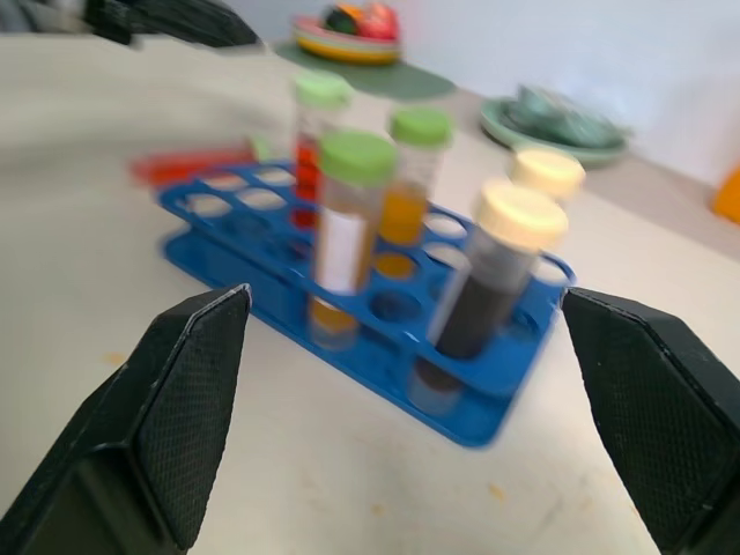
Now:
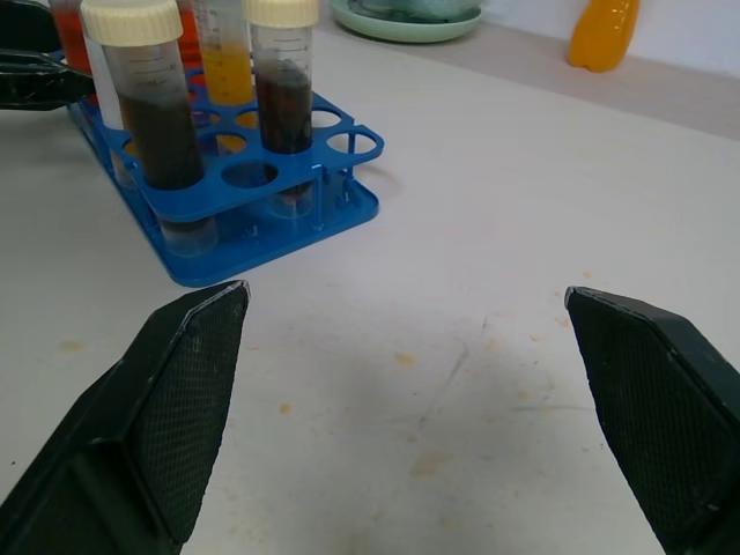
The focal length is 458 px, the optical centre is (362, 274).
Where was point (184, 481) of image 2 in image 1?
on the gripper
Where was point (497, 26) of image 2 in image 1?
[642, 159]
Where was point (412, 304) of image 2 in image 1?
[512, 436]
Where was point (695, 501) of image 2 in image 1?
on the gripper
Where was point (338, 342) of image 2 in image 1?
[435, 456]
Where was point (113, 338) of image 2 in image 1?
[240, 392]
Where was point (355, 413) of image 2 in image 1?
[439, 535]
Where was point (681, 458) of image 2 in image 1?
on the gripper
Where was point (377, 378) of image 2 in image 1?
[466, 505]
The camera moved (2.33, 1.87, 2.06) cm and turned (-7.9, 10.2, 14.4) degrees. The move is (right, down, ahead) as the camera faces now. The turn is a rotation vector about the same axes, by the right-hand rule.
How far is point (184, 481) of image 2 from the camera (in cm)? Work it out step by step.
Match in image 1: it moves with the camera, so can't triangulate
Estimated depth: about 6.9 cm
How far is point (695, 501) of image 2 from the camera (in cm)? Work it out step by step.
Match in image 1: it moves with the camera, so can't triangulate
Estimated depth: about 6.4 cm
